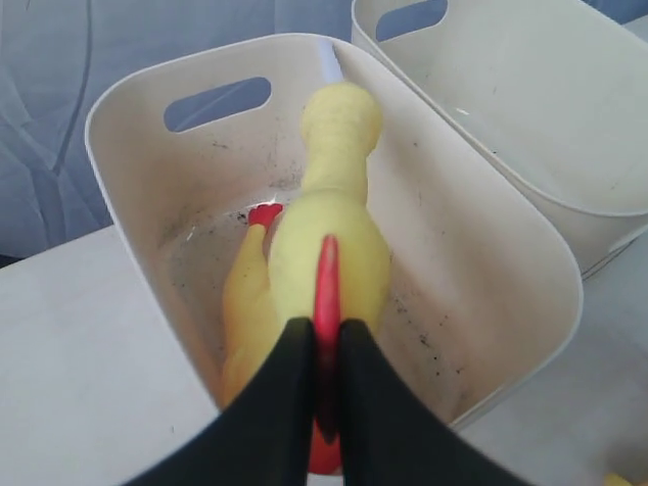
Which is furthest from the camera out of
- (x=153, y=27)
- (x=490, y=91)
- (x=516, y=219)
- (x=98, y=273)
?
(x=490, y=91)

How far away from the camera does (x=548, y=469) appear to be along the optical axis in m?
0.33

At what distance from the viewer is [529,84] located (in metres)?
0.45

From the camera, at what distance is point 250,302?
28.6 cm

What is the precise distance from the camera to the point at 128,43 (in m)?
0.45

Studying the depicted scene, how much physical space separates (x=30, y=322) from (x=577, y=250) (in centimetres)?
35.3

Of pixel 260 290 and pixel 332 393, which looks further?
pixel 260 290

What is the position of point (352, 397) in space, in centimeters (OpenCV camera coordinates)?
(0.5, 2.5, 8.4)

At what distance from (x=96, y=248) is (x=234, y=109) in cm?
21.1

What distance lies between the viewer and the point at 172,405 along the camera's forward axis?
1.070ft

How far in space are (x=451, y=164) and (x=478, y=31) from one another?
0.23m

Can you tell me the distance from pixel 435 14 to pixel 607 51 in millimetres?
182

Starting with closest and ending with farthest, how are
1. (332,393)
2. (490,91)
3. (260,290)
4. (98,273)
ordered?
(332,393) < (260,290) < (98,273) < (490,91)

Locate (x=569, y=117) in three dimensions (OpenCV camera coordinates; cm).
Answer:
(20.8, -10.6, 42.5)

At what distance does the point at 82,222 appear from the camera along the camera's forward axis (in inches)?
23.70

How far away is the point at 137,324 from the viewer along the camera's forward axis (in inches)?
14.00

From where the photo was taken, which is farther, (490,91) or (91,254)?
(490,91)

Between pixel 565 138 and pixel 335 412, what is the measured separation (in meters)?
0.42

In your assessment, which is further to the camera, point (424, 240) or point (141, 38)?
point (141, 38)

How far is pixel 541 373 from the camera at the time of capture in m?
0.36

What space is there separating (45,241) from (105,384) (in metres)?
0.35

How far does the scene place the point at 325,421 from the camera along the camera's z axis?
0.10 meters

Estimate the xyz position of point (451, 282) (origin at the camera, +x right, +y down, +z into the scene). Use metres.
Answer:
(0.084, 0.026, 0.334)
